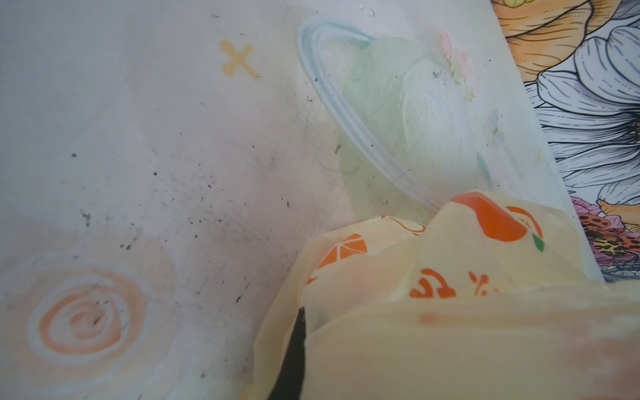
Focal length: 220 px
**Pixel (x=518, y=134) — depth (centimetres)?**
Close to 32.4 centimetres.

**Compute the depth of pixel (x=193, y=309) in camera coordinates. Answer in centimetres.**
Approximately 11.0 centimetres.

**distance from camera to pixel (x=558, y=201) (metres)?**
0.400 metres from the camera.

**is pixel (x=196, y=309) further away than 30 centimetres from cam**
nope

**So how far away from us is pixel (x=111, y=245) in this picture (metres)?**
Approximately 0.096 metres.

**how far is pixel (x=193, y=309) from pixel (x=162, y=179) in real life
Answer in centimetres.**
approx 6.1 centimetres

